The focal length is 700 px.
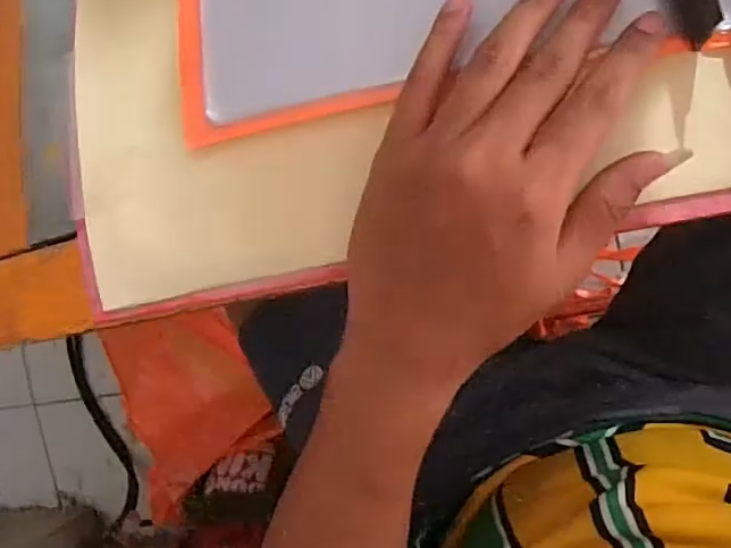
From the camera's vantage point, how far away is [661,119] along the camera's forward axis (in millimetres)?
280

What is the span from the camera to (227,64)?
0.319 metres

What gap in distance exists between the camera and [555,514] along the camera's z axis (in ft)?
1.156

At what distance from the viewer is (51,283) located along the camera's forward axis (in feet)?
1.223

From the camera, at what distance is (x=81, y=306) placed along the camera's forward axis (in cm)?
36.6

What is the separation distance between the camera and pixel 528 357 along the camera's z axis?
530 millimetres
